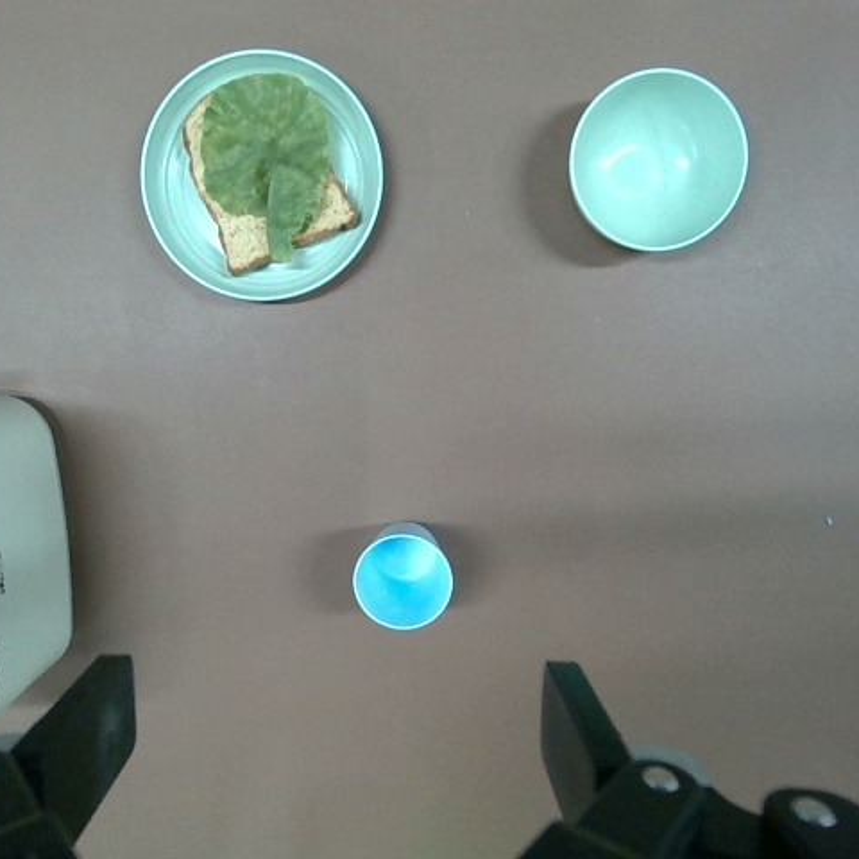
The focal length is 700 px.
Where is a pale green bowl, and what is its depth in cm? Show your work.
Pixel: (657, 153)
Edges: (658, 68), (658, 249)
Apparent size = 249 - 68 = 181 px
Physical size ≈ 13.5 cm
Depth = focal length · physical size / apparent size = 700 · 13.5 / 181 = 52.2 cm
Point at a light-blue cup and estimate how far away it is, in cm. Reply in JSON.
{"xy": [403, 577], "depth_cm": 60.2}
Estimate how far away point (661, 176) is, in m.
0.563
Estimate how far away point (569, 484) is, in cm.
61.0
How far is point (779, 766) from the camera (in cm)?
63.8
